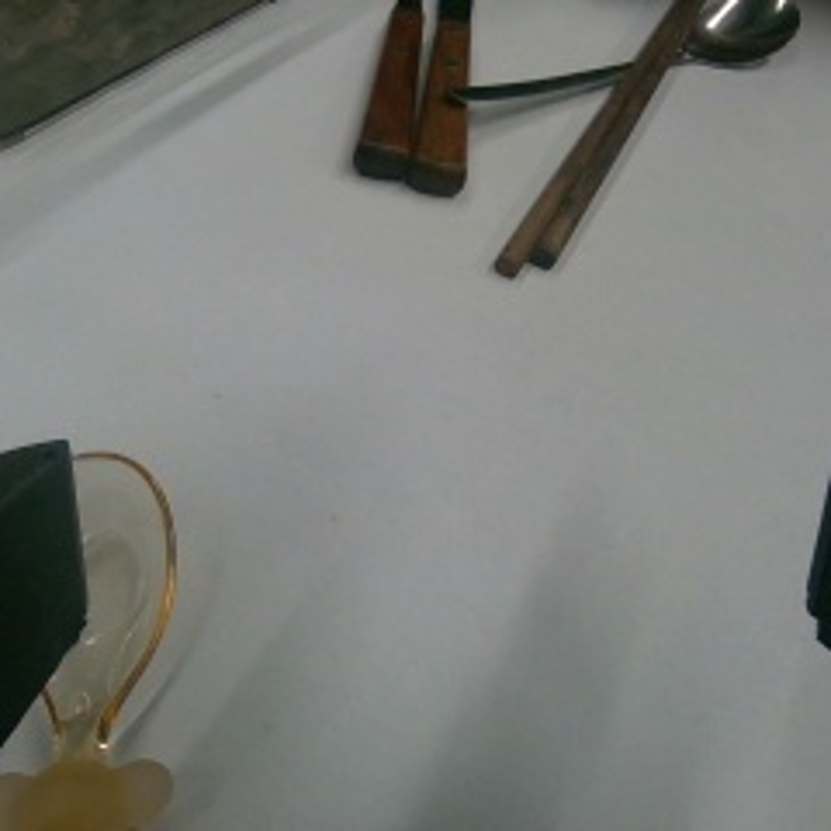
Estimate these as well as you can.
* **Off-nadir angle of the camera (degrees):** 39 deg
